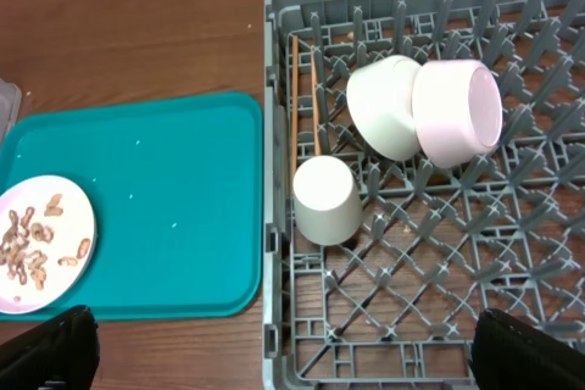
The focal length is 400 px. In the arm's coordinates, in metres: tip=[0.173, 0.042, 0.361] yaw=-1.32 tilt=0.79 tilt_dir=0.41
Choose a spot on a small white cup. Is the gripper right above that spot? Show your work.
Small white cup: at (327, 202)
Spot straight below the gripper: (337, 328)
Error right in the image ≈ -0.001 m
Error up in the image ≈ 0.108 m
Image right, in the arm's axes = (cos(yaw), sin(yaw)) = (cos(-1.32), sin(-1.32)) = (0.248, -0.969)
Image up, in the arm's axes = (-sin(yaw), cos(yaw)) = (0.969, 0.248)
Move = error right × image right + error up × image up = -0.001 × (0.248, -0.969) + 0.108 × (0.969, 0.248) = (0.104, 0.028) m
New position = tip + move = (0.173, 0.042) + (0.104, 0.028) = (0.277, 0.070) m
Length of the move = √(0.104² + 0.028²) = 0.108 m
Lined up (within 0.02 m)? 0.108 ≥ 0.02, so no
